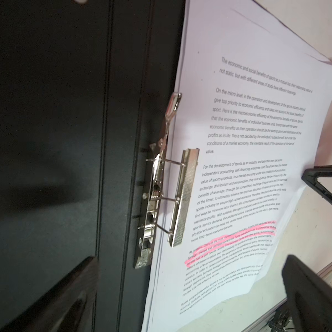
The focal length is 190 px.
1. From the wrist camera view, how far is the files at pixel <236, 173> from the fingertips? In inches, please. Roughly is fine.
4
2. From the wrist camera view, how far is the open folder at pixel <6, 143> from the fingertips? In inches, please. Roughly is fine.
4
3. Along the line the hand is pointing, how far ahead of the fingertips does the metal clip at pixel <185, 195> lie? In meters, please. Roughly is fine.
0.04
